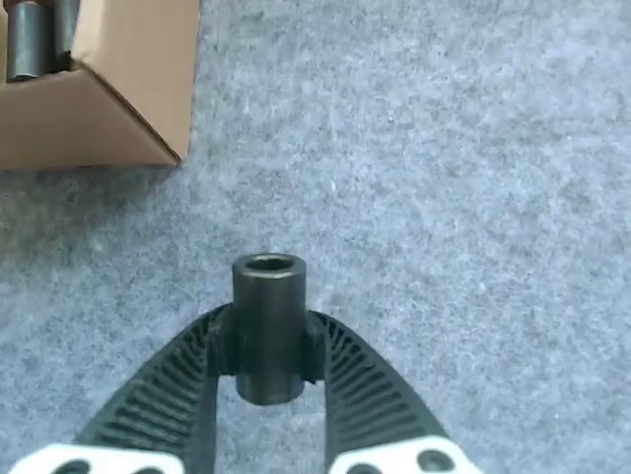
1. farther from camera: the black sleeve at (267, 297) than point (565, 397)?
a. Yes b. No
b. No
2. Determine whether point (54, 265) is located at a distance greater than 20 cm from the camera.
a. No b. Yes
a. No
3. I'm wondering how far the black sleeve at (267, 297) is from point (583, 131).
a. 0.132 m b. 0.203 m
a. 0.132 m
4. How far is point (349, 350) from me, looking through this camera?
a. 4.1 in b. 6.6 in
a. 4.1 in
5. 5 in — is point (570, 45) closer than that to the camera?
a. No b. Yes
a. No
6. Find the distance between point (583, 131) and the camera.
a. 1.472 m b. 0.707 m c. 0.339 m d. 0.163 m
d. 0.163 m
